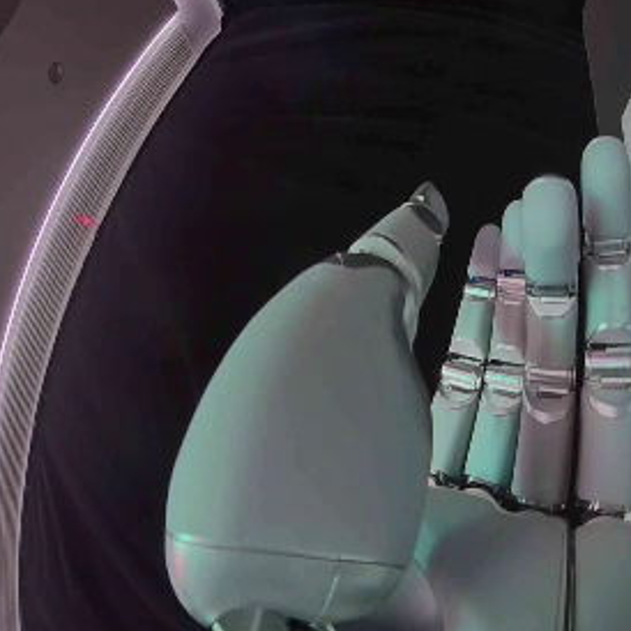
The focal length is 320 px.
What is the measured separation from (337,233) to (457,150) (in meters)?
0.36

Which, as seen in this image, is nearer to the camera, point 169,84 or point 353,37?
point 353,37

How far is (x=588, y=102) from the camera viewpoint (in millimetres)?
584

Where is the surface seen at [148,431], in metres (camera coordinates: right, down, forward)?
(-0.527, 0.280, 0.906)

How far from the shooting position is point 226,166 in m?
1.01

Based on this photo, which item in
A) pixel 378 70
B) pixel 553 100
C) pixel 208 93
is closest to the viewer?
pixel 553 100

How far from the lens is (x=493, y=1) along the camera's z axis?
2.518ft

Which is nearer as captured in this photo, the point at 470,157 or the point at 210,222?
the point at 470,157

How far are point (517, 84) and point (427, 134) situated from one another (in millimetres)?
324

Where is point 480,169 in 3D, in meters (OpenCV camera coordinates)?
(0.407, -0.304, 0.687)

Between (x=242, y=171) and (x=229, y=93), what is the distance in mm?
375

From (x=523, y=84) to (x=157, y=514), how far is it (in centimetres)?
149.6

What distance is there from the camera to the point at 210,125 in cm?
111.2

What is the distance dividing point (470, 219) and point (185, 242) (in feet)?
2.84

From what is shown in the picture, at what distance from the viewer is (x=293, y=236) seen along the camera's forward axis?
84.5cm

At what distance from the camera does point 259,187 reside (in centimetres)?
93.2

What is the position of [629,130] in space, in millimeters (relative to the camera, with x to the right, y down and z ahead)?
(340, -173, 205)

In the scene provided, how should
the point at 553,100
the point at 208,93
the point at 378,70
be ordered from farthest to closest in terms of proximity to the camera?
the point at 208,93, the point at 378,70, the point at 553,100

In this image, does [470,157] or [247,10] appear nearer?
[470,157]

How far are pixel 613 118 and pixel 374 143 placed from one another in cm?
63.4

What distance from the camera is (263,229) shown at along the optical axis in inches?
35.01

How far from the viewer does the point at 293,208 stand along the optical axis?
0.87 m

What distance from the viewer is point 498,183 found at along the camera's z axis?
26.05 inches
